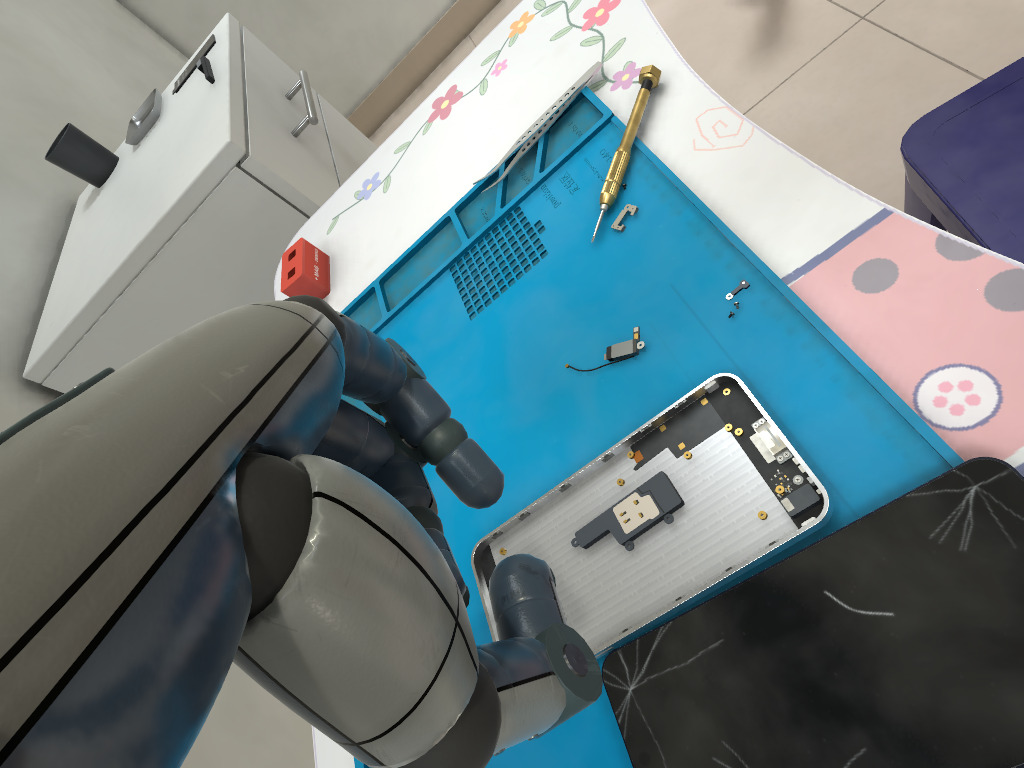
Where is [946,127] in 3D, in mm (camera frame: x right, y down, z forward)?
(354, -209, 509)

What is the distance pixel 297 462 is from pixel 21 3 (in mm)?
1843

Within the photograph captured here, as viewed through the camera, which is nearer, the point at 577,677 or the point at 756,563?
the point at 577,677

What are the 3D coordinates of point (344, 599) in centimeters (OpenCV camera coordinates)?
(-2.1, 2.7, 7.9)

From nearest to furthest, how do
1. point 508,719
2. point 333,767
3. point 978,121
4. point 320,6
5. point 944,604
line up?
1. point 508,719
2. point 944,604
3. point 333,767
4. point 978,121
5. point 320,6

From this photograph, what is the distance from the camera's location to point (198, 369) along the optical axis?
0.282 feet

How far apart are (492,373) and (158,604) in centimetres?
31.5

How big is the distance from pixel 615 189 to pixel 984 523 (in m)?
0.248

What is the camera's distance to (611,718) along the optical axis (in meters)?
0.247

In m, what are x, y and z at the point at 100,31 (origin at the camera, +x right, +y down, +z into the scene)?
(-1.034, -0.886, 1.570)

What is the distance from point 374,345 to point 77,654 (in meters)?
0.100

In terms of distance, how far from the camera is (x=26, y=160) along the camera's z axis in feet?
3.474

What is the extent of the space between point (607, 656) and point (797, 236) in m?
0.205

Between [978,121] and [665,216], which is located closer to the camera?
[665,216]

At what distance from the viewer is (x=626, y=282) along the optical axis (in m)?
0.338

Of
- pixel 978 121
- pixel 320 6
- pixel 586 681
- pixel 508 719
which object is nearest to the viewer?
pixel 508 719

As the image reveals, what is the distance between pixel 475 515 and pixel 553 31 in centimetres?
39.2

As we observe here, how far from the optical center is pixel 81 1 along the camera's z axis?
62.67 inches

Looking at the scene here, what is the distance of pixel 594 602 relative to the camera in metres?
0.271

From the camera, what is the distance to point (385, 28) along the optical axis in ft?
6.627

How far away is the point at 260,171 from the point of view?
2.288 feet

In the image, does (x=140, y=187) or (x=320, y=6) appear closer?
(x=140, y=187)

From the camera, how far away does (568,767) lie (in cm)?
25.0
